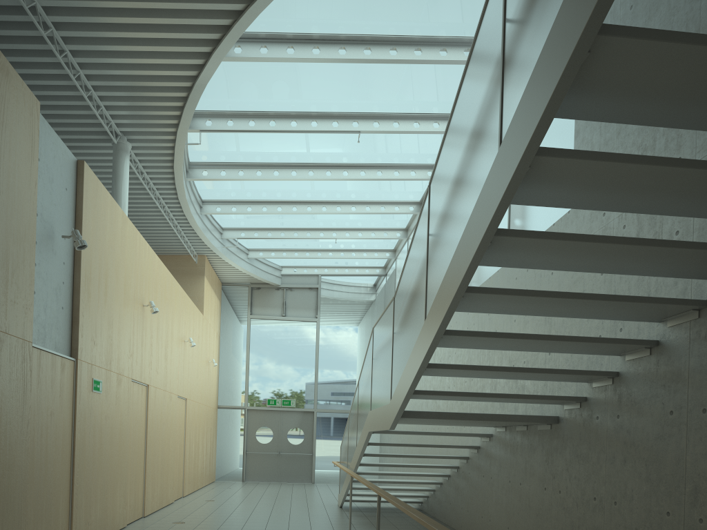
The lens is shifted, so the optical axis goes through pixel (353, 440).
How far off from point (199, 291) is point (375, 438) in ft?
21.2

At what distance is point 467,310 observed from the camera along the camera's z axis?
3769 millimetres

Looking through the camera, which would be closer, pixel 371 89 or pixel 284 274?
pixel 371 89

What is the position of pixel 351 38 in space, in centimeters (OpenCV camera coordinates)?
(-2, -465, 678)

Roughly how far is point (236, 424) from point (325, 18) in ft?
38.1

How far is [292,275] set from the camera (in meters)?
16.9

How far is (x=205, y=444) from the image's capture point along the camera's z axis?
1469 centimetres

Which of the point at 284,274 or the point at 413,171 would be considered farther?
the point at 284,274

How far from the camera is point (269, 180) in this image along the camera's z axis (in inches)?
400

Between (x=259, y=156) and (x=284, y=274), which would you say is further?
(x=284, y=274)

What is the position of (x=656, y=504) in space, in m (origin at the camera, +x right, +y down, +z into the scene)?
(2.03, 0.43, 3.93)

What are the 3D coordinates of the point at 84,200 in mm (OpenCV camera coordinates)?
(-2809, -2508, 6126)

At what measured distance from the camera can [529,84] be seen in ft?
7.37

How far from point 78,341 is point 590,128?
5264mm

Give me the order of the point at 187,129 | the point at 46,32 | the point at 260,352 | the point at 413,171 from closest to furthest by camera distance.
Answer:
the point at 46,32 < the point at 187,129 < the point at 413,171 < the point at 260,352

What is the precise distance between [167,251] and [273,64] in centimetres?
701

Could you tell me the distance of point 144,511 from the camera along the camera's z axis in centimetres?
900

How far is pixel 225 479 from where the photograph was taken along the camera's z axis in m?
16.8

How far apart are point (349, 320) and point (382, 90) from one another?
9.30 metres

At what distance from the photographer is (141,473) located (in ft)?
29.1

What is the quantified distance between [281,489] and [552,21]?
43.1 feet

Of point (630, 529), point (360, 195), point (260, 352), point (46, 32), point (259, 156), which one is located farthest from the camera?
point (260, 352)

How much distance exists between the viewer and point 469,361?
8.35m
